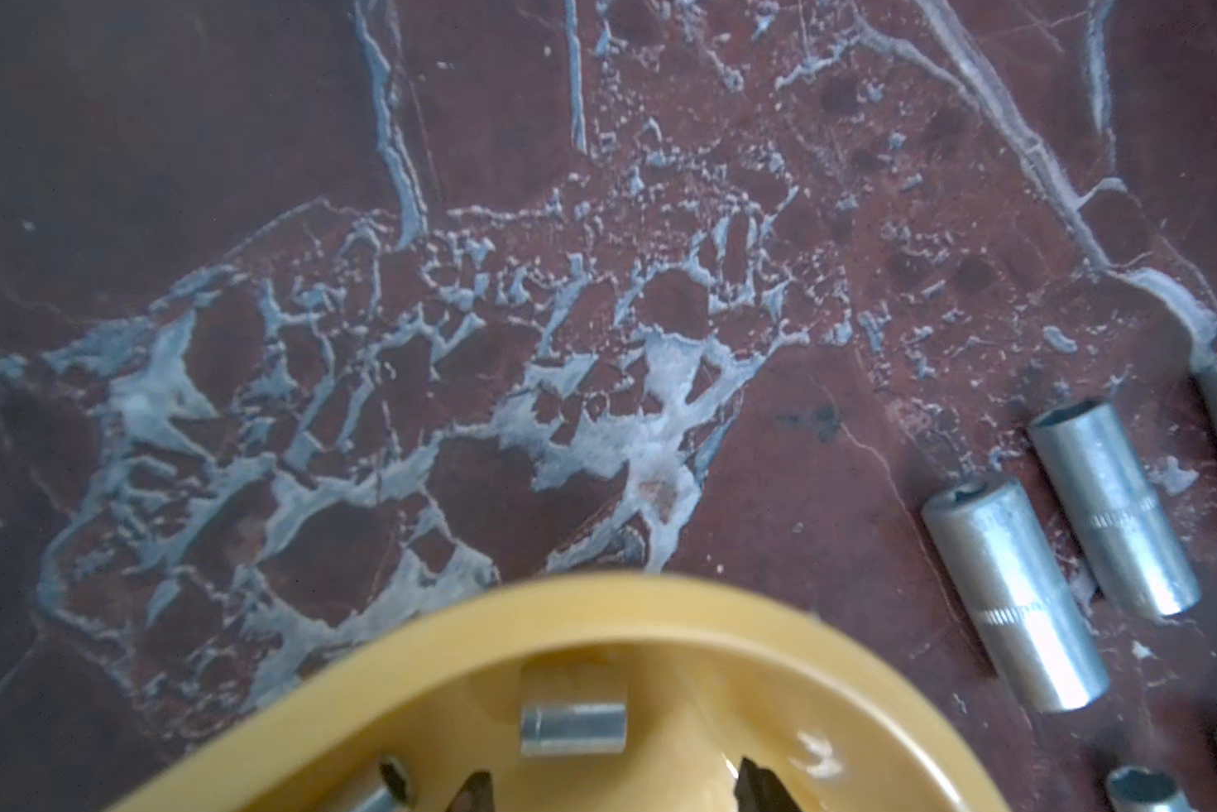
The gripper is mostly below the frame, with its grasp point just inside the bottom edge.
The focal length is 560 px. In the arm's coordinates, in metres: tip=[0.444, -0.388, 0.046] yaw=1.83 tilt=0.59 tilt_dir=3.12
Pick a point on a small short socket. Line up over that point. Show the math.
Small short socket: pixel (1152, 809)
Going straight down, the gripper lands at: (599, 741)
Error right in the picture ≈ 0.126 m
Error up in the picture ≈ -0.018 m
Picture right, in the arm's axes = (cos(yaw), sin(yaw)) = (cos(1.83), sin(1.83)) = (-0.256, 0.967)
Picture up, in the arm's axes = (-sin(yaw), cos(yaw)) = (-0.967, -0.256)
Move = error right × picture right + error up × picture up = 0.126 × (-0.256, 0.967) + (-0.018) × (-0.967, -0.256) = (-0.015, 0.126) m
Target = tip + move = (0.444, -0.388) + (-0.015, 0.126) = (0.429, -0.262) m
Length of the move = √((-0.015)² + 0.126²) = 0.127 m
Lined up already (within 0.02 m)? 0.127 ≥ 0.02, so no
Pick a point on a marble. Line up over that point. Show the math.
Marble: pixel (336, 305)
Going straight down, the gripper lands at: (599, 741)
Error right in the picture ≈ -0.054 m
Error up in the picture ≈ 0.086 m
Picture right, in the arm's axes = (cos(yaw), sin(yaw)) = (cos(1.83), sin(1.83)) = (-0.256, 0.967)
Picture up, in the arm's axes = (-sin(yaw), cos(yaw)) = (-0.967, -0.256)
Move = error right × picture right + error up × picture up = -0.054 × (-0.256, 0.967) + 0.086 × (-0.967, -0.256) = (-0.069, -0.074) m
Target = tip + move = (0.444, -0.388) + (-0.069, -0.074) = (0.375, -0.462) m
Length of the move = √((-0.069)² + (-0.074)²) = 0.101 m
Lined up already (within 0.02 m)? 0.101 ≥ 0.02, so no
